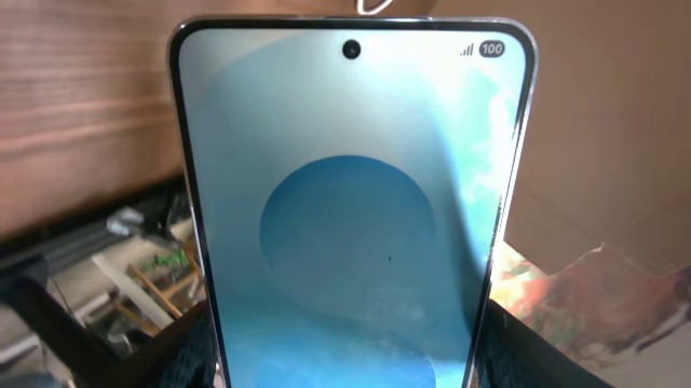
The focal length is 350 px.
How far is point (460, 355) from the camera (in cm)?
9.3
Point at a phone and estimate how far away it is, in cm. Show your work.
Location: (351, 116)
Edge pixels: (192, 202), (507, 202)
Size in the image = 507 - 192 = 315 px
Real size ≈ 7.0 cm
Depth = focal length · real size / size in the image = 350 · 7.0 / 315 = 7.8 cm
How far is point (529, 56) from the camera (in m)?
0.066
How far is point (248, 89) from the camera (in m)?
0.070
